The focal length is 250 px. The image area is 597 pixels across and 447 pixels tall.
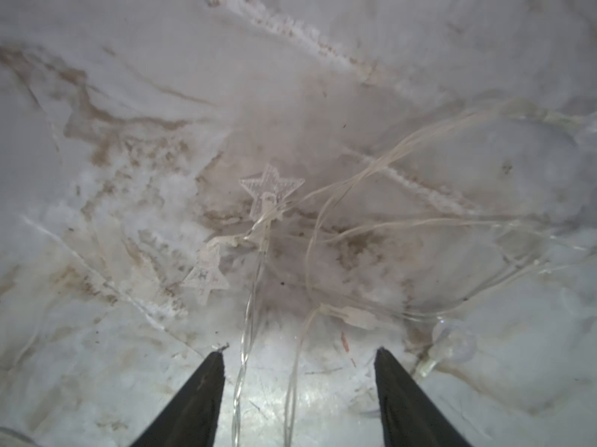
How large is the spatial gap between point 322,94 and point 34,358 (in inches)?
7.31

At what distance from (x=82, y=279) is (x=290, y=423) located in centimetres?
12.0

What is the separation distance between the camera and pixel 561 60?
112 mm

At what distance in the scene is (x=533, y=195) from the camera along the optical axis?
0.114 m

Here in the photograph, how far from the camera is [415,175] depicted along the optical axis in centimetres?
11.6

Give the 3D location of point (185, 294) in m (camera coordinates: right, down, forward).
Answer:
(-0.055, 0.032, 0.121)

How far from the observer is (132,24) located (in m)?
0.120

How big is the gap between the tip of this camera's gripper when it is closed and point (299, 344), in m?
0.024

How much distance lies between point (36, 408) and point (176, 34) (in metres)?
0.184

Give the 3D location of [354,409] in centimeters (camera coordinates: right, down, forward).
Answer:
(2.6, 8.2, 11.9)

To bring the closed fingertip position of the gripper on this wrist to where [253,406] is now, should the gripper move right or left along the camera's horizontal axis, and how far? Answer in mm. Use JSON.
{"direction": "left", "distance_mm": 23}

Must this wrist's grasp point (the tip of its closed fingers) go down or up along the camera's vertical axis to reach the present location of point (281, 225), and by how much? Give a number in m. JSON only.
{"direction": "up", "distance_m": 0.049}

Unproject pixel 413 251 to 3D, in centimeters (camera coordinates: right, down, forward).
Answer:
(5.3, 1.2, 11.7)

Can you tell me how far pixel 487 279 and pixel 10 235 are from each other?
23.0cm

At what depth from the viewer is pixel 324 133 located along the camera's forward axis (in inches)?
4.61

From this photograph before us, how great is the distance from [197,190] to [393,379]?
0.107 metres

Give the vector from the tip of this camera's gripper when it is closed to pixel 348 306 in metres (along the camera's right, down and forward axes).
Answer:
(0.023, -0.014, 0.023)

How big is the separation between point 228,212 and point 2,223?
0.113 meters

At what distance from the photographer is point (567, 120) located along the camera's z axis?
4.43 inches

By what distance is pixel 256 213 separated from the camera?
0.391 ft

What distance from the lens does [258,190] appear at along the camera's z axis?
0.119 metres

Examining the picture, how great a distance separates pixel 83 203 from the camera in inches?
4.83
